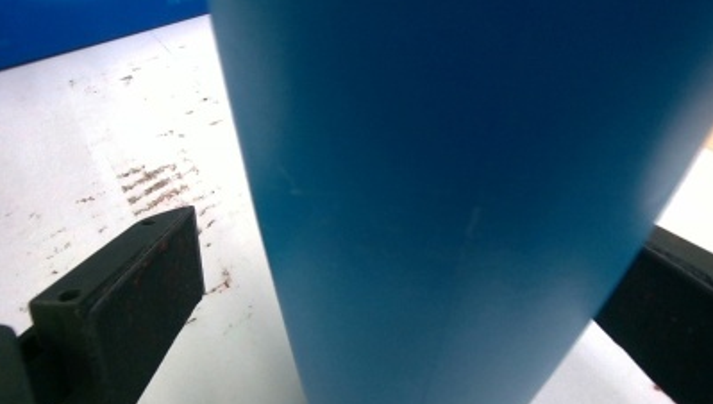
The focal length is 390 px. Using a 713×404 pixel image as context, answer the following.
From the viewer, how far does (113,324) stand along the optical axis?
0.06m

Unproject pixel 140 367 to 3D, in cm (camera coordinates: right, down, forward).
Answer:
(-3.9, 3.0, 7.0)

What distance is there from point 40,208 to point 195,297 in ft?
0.56

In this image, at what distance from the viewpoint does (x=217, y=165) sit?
0.728ft

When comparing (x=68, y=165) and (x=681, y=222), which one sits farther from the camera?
(x=68, y=165)

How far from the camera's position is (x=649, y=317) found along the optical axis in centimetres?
7.3

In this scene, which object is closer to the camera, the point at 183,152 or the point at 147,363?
the point at 147,363

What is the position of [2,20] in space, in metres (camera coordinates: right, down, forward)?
(-0.268, -0.137, 0.285)

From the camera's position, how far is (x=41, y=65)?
1.017 ft

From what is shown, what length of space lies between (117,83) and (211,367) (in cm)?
24.4

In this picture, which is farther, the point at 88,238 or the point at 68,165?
the point at 68,165

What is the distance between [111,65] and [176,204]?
188 mm

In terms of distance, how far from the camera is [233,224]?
192mm

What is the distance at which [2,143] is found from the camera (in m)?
0.24

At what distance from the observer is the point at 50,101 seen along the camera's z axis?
0.27 metres

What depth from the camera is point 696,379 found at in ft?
0.22

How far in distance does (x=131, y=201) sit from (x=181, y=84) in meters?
0.12

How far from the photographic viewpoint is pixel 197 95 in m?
0.27

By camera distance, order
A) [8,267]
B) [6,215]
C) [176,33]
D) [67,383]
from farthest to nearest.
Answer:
[176,33], [6,215], [8,267], [67,383]

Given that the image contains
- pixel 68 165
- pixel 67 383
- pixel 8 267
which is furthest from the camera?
pixel 68 165

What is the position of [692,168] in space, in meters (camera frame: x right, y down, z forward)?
(0.188, -0.018, 0.220)

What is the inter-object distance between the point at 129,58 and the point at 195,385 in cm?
28.8

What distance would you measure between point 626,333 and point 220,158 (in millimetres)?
206
